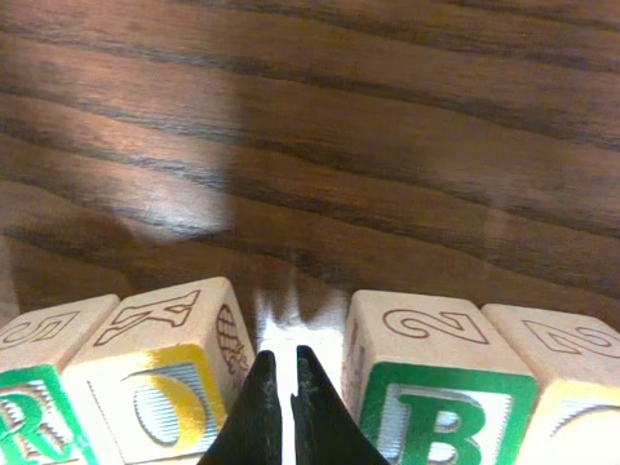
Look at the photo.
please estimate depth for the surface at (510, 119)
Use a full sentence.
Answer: Measured from the camera, the surface at (510, 119) is 9.4 centimeters away.
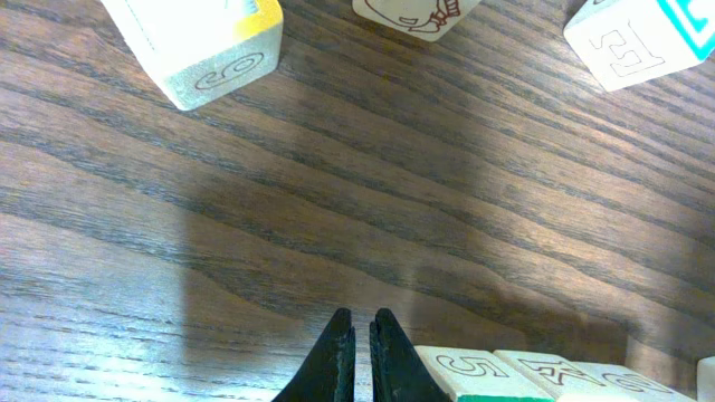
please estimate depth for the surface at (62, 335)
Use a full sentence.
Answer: Measured from the camera, the surface at (62, 335) is 9.2 centimeters away.
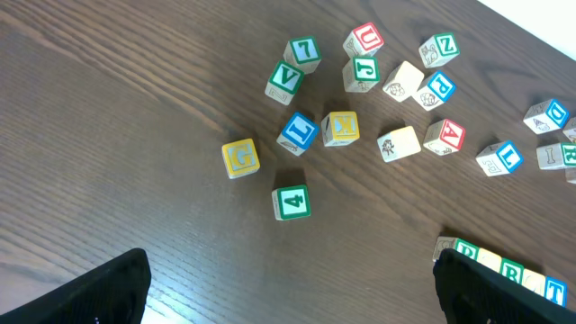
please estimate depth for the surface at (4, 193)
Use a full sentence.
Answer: Measured from the camera, the surface at (4, 193) is 25.7 centimeters away.
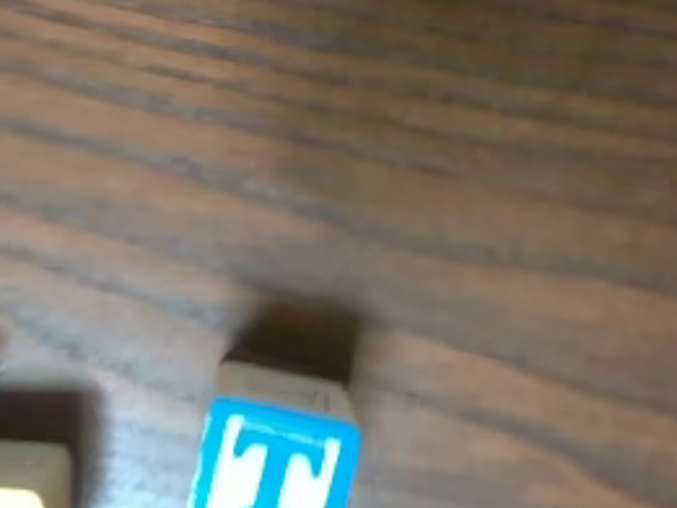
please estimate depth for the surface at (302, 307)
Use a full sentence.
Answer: Measured from the camera, the surface at (302, 307) is 19.2 centimeters away.
